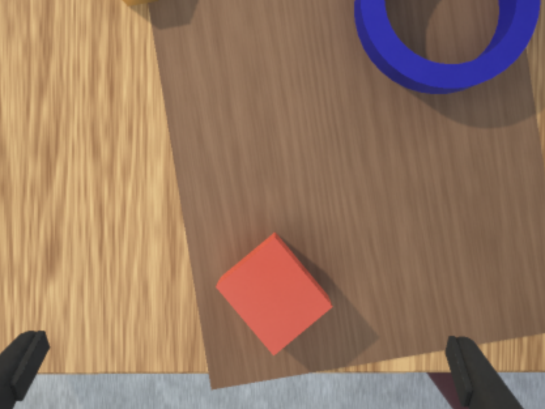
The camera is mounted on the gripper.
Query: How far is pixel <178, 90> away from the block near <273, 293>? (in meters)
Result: 0.133 m
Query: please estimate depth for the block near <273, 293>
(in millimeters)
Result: 300 mm
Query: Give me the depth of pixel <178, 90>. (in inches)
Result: 12.5 in
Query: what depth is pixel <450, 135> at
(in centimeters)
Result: 31.8 cm
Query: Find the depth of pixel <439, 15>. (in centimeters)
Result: 31.3 cm
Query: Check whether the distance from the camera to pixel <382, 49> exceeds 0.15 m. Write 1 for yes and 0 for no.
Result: 1
